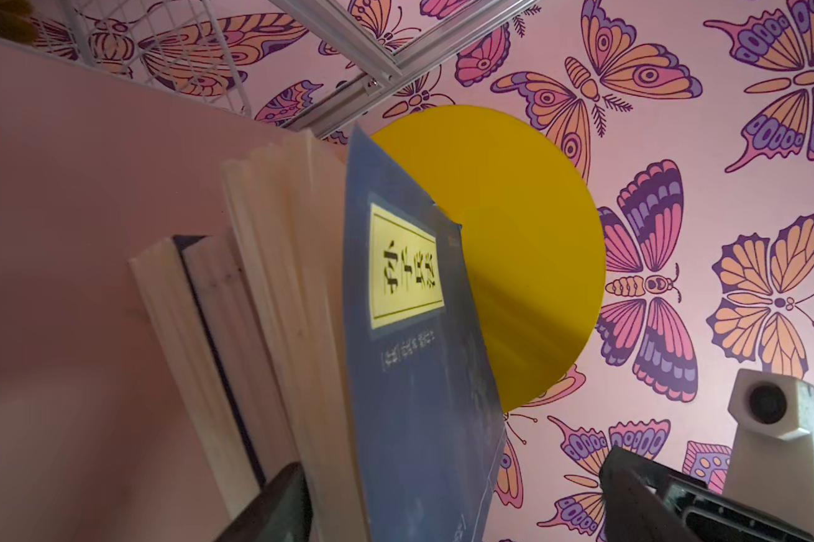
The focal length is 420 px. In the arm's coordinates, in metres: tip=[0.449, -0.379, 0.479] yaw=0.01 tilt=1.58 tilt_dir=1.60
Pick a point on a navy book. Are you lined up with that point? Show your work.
Navy book: pixel (427, 417)
Spot straight below the gripper: (407, 511)
Offset right in the picture ≈ 0.003 m
Offset up in the picture ≈ 0.029 m
Picture right, in the arm's axes = (cos(yaw), sin(yaw)) = (cos(0.01), sin(0.01)) = (1.000, 0.010)
Picture up, in the arm's axes = (-sin(yaw), cos(yaw)) = (-0.010, 1.000)
Move = offset right × picture right + offset up × picture up = 0.003 × (1.000, 0.010) + 0.029 × (-0.010, 1.000) = (0.003, 0.029) m
Target = tip + move = (0.449, -0.379) + (0.003, 0.029) = (0.452, -0.350) m
Distance to move = √(0.003² + 0.029²) = 0.029 m
Lined up (within 0.02 m)? 0.029 ≥ 0.02, so no
